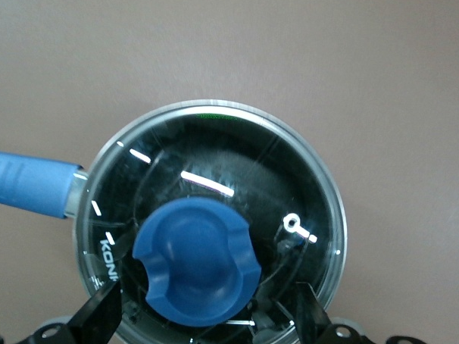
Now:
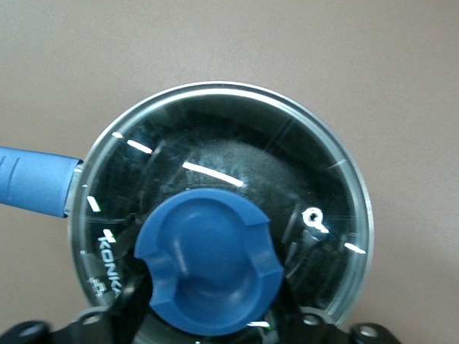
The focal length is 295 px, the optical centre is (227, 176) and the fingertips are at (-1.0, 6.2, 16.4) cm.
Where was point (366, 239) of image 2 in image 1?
[342, 243]
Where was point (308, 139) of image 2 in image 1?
[292, 155]
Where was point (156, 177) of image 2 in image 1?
[153, 187]
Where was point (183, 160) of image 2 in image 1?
[177, 172]
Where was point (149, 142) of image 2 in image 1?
[148, 153]
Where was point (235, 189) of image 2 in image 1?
[223, 197]
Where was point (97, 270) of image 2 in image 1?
[98, 270]
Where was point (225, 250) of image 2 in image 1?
[212, 251]
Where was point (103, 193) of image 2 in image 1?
[105, 200]
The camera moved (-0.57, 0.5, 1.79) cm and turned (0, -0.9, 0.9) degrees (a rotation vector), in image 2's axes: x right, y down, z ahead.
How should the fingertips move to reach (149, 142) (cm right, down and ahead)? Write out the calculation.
In image 1: (148, 153)
Lens distortion: small
Without the rotation = (148, 153) rotated by (0, 0.9, -0.9) degrees = (153, 154)
Parallax in y = 154 − 142 = 12 px
Pixels from centre = 154 − 176 = -22 px
Depth = (focal length × move down − pixels from centre × move ahead) ÷ parallax = (295 × 0.5 − (-22) × 1.79) ÷ 12 = (147.5 − (-39.38)) ÷ 12 = 186.88 ÷ 12 = 15.6 cm
Right of the camera = (x − centre x) × depth ÷ focal length = (149 − 227) × 15.6 ÷ 295 = -4.1 cm
Down from the camera = (y − centre y) × depth ÷ focal length = (142 − 176) × 15.6 ÷ 295 = -1.8 cm
Offset = (right, down, depth) − fingertips = (-4.1, -1.8, 15.6) − (-1.0, 6.2, 16.4) = (-3.1, -8.0, -0.8) cm
Would closing now pinch that exact spot? no
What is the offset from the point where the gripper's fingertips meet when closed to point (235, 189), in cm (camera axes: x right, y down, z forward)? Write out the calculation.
In image 1: (223, 197)
Lens distortion: small
Without the rotation = (223, 197) rotated by (0, 0.9, -0.9) degrees = (228, 197)
Parallax in y = 197 − 189 = 8 px, too small to triangulate
Depth ≈ 16.2 cm
Right of the camera = (x − centre x) × depth ÷ focal length = (235 − 227) × 16.2 ÷ 295 = 0.4 cm
Down from the camera = (y − centre y) × depth ÷ focal length = (189 − 176) × 16.2 ÷ 295 = 0.7 cm
Offset = (right, down, depth) − fingertips = (0.4, 0.7, 16.2) − (-1.0, 6.2, 16.4) = (1.4, -5.5, -0.2) cm
Would closing now pinch that exact spot? no
